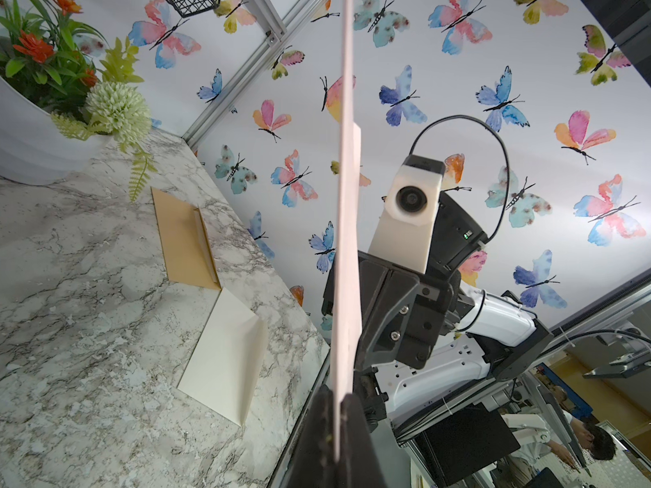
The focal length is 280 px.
Tell me how far into the scene the spot at pixel (582, 299) sits, measured from the camera.
[a] 0.44 metres [b] 0.67 metres [c] 0.29 metres [d] 1.03 metres
Answer:
b
Depth check: is the spot at pixel (113, 199) in front of the spot at pixel (163, 334) from the camera's point of view?
[a] No [b] Yes
Answer:
a
the depth at the spot at pixel (307, 82)?
[a] 3.13 metres [b] 1.58 metres [c] 0.80 metres [d] 0.40 metres
Answer:
c
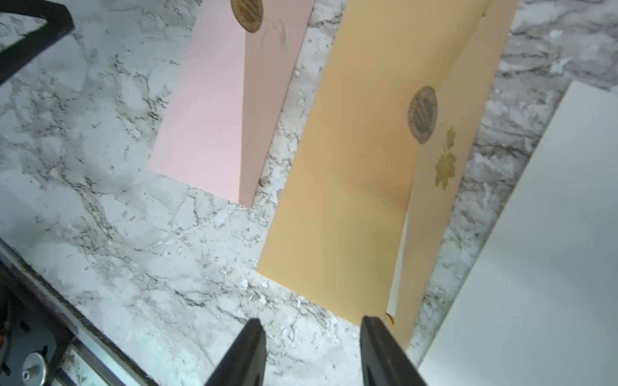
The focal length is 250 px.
Tell me how far into the scene the spot at pixel (588, 41) sits, measured from the camera.
[a] 0.04 metres [b] 0.07 metres [c] 0.15 metres [d] 0.02 metres
Answer:
c
Depth check: is the spot at pixel (476, 223) in front of the spot at pixel (66, 252) from the camera's point of view?
[a] Yes [b] No
Answer:
a
the depth at the spot at pixel (162, 346)?
[a] 0.40 metres [b] 0.05 metres [c] 0.10 metres [d] 0.20 metres
Answer:
d
